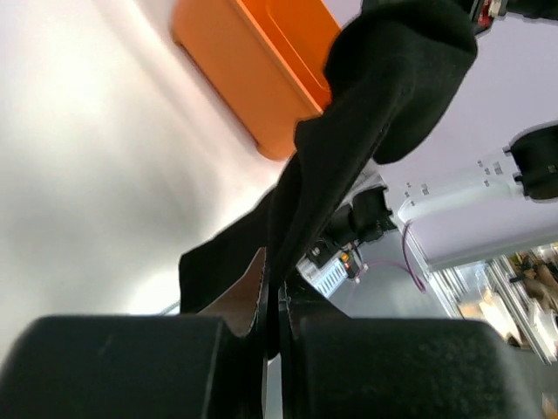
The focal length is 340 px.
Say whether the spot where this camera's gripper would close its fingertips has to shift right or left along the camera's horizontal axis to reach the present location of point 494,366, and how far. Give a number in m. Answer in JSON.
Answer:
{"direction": "right", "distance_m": 0.022}

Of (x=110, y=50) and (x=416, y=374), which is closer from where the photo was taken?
(x=416, y=374)

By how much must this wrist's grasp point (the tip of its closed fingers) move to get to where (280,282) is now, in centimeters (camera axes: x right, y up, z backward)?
(0.2, -0.2, 4.6)

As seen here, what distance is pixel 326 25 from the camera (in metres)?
0.711

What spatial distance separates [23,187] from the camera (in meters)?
0.379

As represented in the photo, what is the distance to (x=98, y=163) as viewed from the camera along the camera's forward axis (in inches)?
17.48

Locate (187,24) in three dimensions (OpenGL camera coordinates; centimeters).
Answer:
(-15.9, 32.4, -57.9)

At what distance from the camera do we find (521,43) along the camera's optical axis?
65.0 centimetres

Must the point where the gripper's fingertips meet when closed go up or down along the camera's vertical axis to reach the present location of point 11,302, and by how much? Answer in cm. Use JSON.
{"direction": "down", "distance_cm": 7.0}

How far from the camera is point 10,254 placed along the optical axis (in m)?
0.350

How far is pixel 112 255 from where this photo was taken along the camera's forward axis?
0.414m

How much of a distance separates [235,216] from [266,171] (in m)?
0.131

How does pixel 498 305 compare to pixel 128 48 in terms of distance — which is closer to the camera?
pixel 128 48

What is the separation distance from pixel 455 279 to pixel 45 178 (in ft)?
3.374

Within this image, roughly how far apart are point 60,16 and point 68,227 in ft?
1.061

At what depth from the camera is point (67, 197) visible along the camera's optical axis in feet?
1.329

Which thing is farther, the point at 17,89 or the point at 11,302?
the point at 17,89

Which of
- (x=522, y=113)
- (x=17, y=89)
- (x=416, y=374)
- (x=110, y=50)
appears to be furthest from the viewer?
(x=522, y=113)

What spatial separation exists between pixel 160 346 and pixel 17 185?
0.447 metres

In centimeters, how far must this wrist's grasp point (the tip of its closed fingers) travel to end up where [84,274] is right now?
33.0

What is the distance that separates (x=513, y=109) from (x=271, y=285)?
0.803 meters

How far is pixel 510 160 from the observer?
1.617 feet

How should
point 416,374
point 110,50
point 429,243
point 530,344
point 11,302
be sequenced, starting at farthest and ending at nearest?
point 530,344 → point 429,243 → point 110,50 → point 11,302 → point 416,374

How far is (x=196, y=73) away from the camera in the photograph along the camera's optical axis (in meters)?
0.624

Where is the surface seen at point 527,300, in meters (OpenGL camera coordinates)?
(0.916, -0.324, -1.242)

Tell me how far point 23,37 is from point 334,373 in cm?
58.6

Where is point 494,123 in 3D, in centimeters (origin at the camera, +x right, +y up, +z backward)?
(46.2, 19.2, -72.5)
